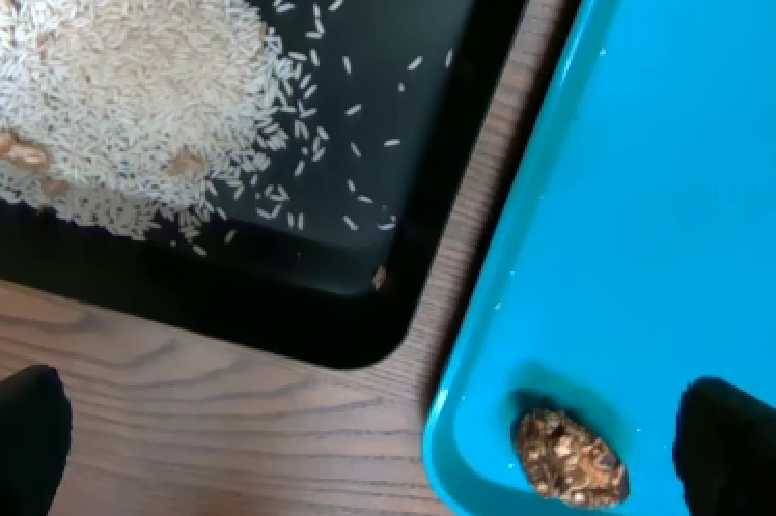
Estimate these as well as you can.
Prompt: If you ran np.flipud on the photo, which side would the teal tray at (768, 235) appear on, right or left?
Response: right

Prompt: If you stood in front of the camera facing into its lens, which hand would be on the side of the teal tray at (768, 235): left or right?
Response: left

